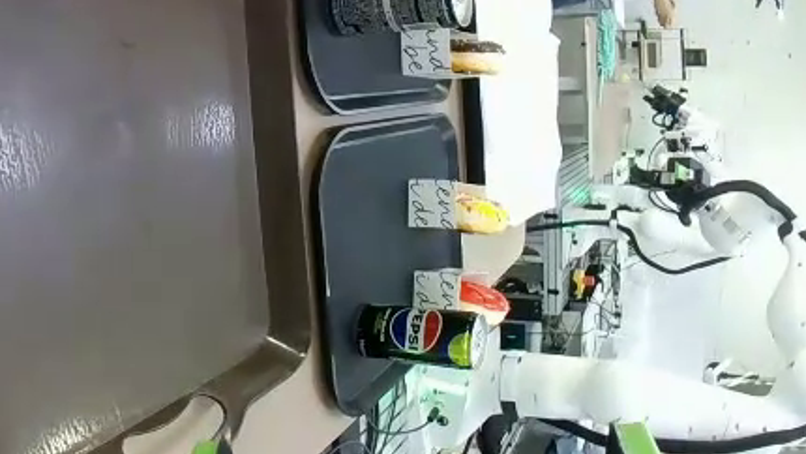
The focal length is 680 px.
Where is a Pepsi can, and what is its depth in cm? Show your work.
Position in the image: (390, 332)
Opposite edges: (419, 362), (423, 310)
Size in pixels = √((423 − 419)² + (362 − 310)²) = 52 px
Real size ≈ 4.9 cm
Depth = focal length × real size / size in pixels = 680 × 4.9 / 52 = 64.1 cm
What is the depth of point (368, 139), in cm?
63.1
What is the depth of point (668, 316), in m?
3.170
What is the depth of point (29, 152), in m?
0.301
